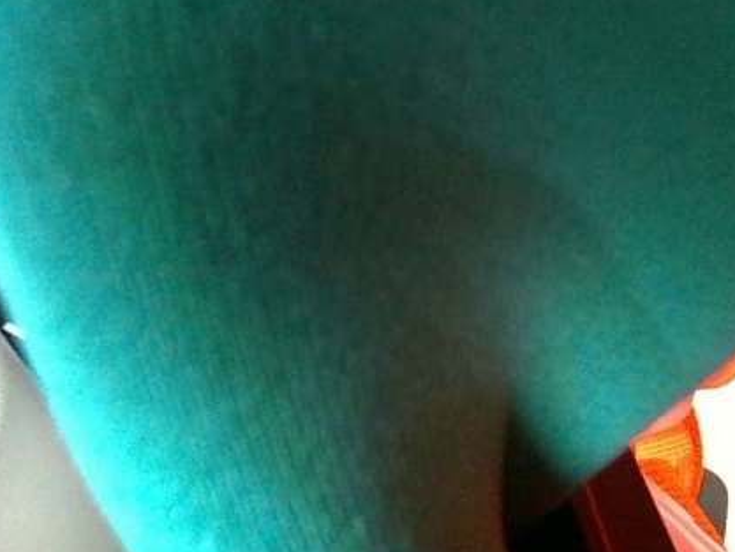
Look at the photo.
Operator: how far the surface at (41, 71) from the surface at (261, 198)
(Unit: mm)
Robot: 18
Operator: Work out how far the surface at (395, 87) is from the camera's viewpoint. (Unit: mm)
Robot: 52
Operator: Give me the range from the camera to the surface at (187, 394). (Unit: mm)
Robot: 55
Operator: the surface at (41, 71) further than 70 mm from cam
Return a boolean.
Robot: false
Operator: Need depth of the surface at (261, 198) from the camera. (Unit: mm)
Robot: 52
Operator: what is distance between the surface at (395, 87) and the surface at (304, 92)
(Unit: mm)
Robot: 7
Operator: Does the gap between the lens and the surface at (141, 20) exceed 100 mm? Return a boolean.
Robot: false
